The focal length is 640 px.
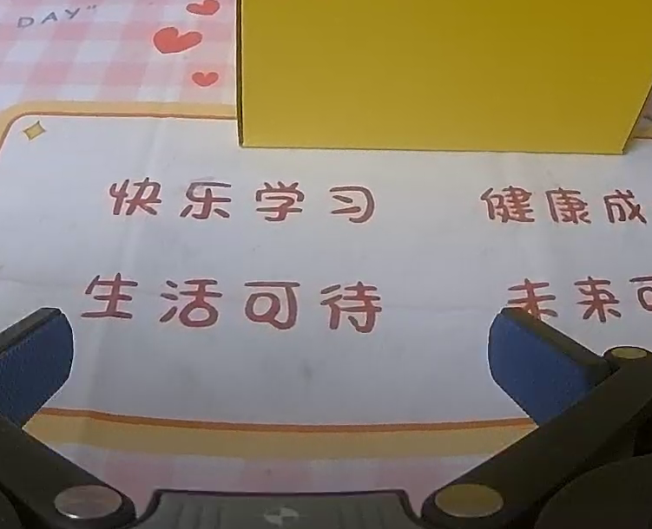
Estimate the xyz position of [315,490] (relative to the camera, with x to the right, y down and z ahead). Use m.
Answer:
(-0.003, 0.089, 0.245)

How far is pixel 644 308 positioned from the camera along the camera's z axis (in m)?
0.309

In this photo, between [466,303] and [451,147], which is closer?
[466,303]

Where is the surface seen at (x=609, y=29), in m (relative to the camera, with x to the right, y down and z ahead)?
(0.153, -0.119, 0.304)

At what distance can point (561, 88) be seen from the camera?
1.104ft

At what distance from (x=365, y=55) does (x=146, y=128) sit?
137mm

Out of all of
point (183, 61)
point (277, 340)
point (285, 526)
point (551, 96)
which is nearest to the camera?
point (285, 526)

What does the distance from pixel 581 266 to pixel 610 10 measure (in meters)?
0.134

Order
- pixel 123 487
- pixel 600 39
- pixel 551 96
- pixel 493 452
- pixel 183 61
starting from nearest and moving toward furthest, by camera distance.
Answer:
pixel 123 487 < pixel 493 452 < pixel 600 39 < pixel 551 96 < pixel 183 61

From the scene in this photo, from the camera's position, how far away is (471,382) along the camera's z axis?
28.0 centimetres

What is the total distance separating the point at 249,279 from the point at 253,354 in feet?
0.133

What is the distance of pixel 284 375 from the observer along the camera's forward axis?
274 mm

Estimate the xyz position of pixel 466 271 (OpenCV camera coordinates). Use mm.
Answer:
(70, 4, 318)

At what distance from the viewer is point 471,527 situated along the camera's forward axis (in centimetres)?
5.8

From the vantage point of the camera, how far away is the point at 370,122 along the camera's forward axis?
1.143 ft

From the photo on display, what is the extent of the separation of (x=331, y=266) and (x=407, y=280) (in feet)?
0.122

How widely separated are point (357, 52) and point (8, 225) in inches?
7.91

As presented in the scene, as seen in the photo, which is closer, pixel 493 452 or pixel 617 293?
pixel 493 452

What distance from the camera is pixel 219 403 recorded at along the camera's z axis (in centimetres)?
26.4

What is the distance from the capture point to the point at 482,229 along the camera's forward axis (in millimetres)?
335

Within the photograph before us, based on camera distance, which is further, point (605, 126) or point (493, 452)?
point (605, 126)

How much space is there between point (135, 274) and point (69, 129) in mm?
119

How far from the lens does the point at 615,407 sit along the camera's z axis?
0.259ft
